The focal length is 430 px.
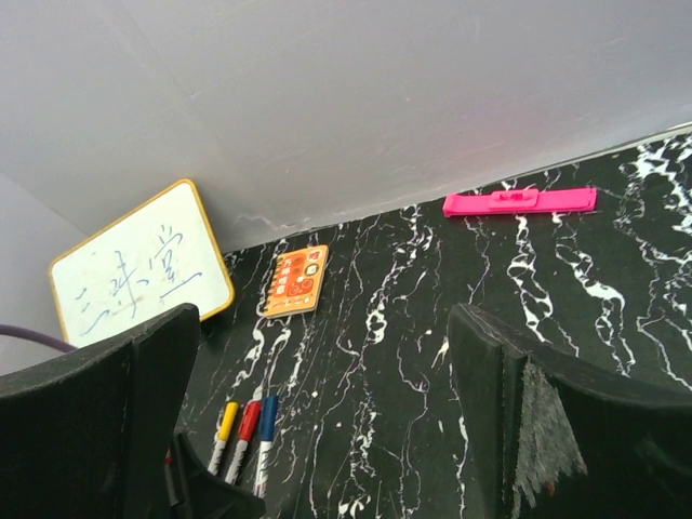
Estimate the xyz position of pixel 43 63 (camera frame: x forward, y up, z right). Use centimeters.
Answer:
(52.8, 25.1, -38.0)

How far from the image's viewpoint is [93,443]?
3.19 inches

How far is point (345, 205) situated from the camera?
61.3cm

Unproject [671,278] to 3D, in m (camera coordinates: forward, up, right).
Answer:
(0.341, -0.012, 0.264)

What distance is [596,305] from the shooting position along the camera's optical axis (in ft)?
1.176

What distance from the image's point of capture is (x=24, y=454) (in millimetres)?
63

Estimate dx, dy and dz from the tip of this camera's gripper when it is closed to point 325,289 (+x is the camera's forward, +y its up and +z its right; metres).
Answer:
(0.391, -0.016, -0.018)

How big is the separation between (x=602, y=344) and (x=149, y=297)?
570 millimetres

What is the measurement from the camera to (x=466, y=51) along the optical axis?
16.77 inches

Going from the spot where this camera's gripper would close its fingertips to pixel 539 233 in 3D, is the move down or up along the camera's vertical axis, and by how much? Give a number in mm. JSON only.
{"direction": "up", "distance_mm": 48}

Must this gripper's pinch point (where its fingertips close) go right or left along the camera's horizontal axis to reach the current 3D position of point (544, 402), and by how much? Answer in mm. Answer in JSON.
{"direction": "right", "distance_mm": 46}

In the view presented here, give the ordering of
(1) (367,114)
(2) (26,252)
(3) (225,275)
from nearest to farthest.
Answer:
(1) (367,114) < (3) (225,275) < (2) (26,252)

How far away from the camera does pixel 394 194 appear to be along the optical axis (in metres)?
0.575

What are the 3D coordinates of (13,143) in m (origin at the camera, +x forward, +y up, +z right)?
(0.645, 0.184, -0.511)

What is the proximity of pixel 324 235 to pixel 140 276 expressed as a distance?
285 millimetres

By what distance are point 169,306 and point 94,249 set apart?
0.177 meters

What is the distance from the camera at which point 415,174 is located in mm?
549

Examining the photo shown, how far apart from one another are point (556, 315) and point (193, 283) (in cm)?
46.3

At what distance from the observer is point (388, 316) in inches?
18.22

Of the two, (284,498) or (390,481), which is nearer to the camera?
(390,481)

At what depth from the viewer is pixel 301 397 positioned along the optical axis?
0.453 meters

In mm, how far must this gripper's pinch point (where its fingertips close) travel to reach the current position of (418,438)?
262

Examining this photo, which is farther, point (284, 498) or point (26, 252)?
point (26, 252)

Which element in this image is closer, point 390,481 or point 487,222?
point 390,481

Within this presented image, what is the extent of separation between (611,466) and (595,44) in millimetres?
455

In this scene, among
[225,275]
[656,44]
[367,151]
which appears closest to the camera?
[656,44]

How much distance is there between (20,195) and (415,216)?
66.7 cm
